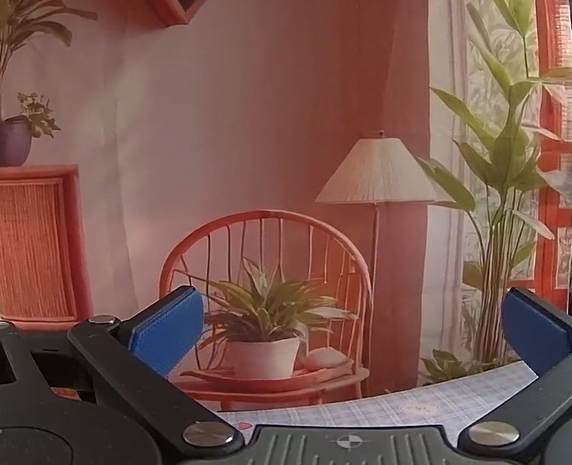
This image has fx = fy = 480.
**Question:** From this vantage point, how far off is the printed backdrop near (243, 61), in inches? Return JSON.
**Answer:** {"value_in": 31.4}

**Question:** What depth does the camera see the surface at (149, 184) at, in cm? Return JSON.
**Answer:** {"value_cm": 81.9}

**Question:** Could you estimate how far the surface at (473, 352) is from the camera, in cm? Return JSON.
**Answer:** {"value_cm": 101.6}

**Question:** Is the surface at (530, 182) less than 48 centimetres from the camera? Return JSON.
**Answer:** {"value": false}

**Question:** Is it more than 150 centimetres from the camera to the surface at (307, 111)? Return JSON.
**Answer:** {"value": false}

